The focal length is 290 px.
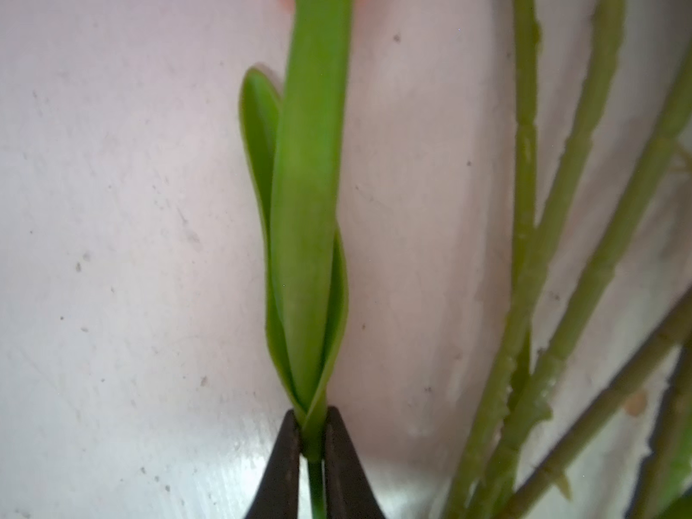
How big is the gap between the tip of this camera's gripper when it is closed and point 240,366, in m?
0.028

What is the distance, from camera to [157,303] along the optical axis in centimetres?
9.7

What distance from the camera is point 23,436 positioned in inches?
4.01

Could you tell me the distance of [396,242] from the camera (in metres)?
0.094

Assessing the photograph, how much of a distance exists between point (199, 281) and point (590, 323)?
0.397ft

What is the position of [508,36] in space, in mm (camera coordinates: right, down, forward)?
(45, -59, 88)

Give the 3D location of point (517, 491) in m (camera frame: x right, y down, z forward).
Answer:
(0.051, 0.066, 0.096)

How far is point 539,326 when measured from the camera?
0.307ft

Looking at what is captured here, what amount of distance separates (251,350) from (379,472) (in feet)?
0.187

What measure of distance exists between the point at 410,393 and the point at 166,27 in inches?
5.52

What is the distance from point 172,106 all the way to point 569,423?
15.6cm

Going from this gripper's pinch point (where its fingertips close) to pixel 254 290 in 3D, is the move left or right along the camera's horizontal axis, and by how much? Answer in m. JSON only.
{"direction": "left", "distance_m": 0.018}

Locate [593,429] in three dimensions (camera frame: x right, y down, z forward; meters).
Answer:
(0.070, 0.046, 0.095)

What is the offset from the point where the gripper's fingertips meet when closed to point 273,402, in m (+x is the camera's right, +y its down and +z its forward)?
(-0.012, -0.004, 0.005)

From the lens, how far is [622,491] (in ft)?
0.315

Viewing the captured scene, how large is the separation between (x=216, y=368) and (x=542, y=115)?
0.410 feet

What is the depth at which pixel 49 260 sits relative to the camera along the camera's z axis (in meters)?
0.097

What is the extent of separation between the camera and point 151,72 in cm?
9.2

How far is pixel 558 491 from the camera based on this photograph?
9.6cm

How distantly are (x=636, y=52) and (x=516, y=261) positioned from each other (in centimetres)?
5.8

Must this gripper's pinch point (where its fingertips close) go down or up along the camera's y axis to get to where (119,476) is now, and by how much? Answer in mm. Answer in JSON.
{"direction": "down", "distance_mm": 29}

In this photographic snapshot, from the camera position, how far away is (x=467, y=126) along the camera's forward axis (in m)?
0.091
